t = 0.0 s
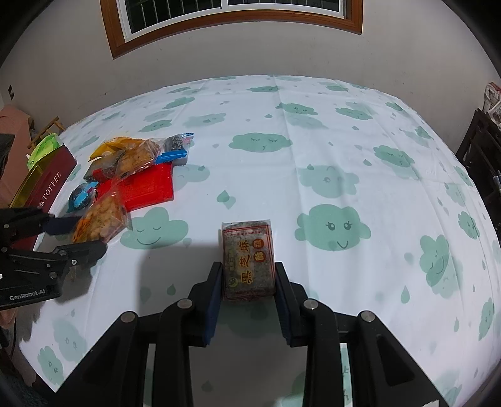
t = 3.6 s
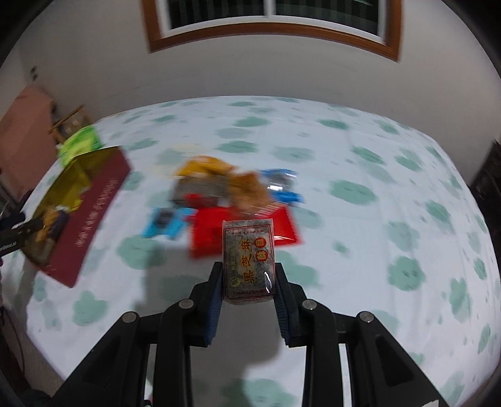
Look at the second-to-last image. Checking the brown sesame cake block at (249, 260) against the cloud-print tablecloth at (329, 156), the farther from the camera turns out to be the cloud-print tablecloth.
